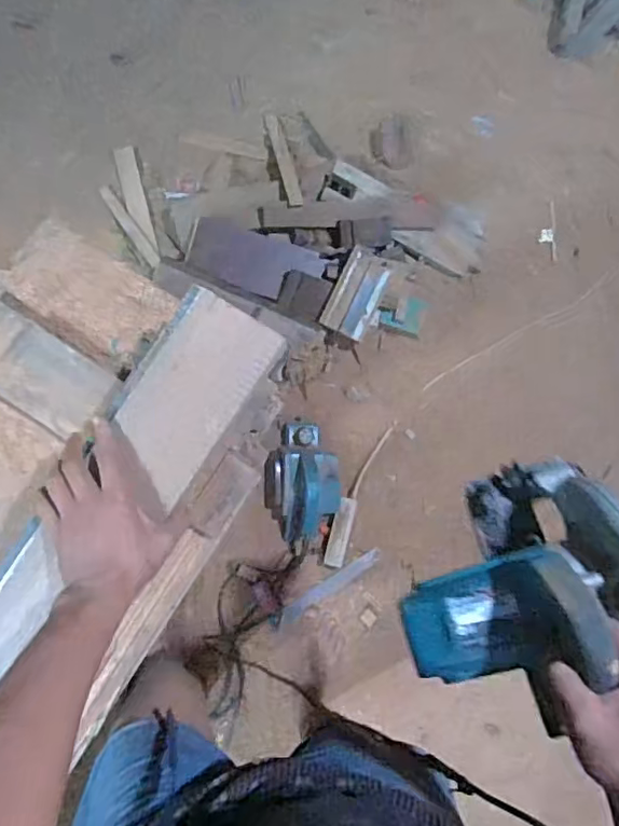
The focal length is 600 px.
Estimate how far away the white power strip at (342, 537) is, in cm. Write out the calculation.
Opposite edges: (348, 497), (331, 568)
True span: about 16.9 cm
Apparent span = sqrt((348 - 331)^2 + (568 - 497)^2) = 73 px
Depth = focal length * true span / apparent span = 600 * 16.9 / 73 = 138.9 cm
